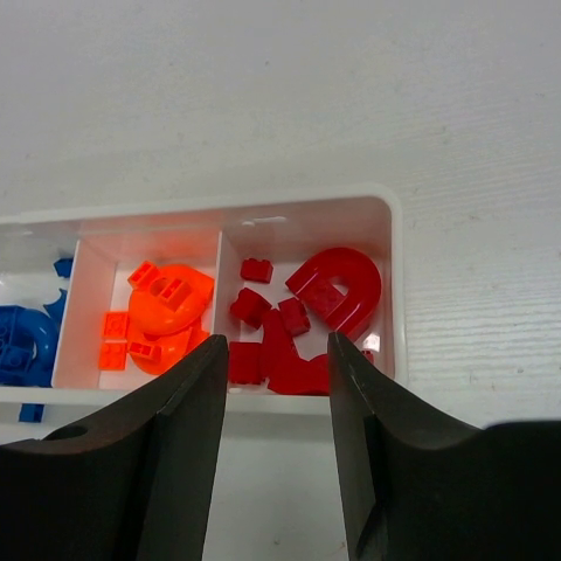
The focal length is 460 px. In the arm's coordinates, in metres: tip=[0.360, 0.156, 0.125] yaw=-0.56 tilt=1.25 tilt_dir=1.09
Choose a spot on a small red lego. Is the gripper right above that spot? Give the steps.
Small red lego: pixel (250, 306)
Going straight down, the gripper lands at: (333, 387)
Offset right in the image ≈ -0.037 m
Offset up in the image ≈ 0.038 m
Image right, in the arm's axes = (cos(yaw), sin(yaw)) = (cos(-0.56), sin(-0.56)) = (0.847, -0.531)
Image up, in the arm's axes = (-sin(yaw), cos(yaw)) = (0.531, 0.847)
Move = offset right × image right + offset up × image up = -0.037 × (0.847, -0.531) + 0.038 × (0.531, 0.847) = (-0.011, 0.052) m
Target = tip + move = (0.360, 0.156) + (-0.011, 0.052) = (0.349, 0.208) m
Distance to move = √((-0.011)² + 0.052²) = 0.053 m
Lined up (within 0.02 m)? 0.053 ≥ 0.02, so no
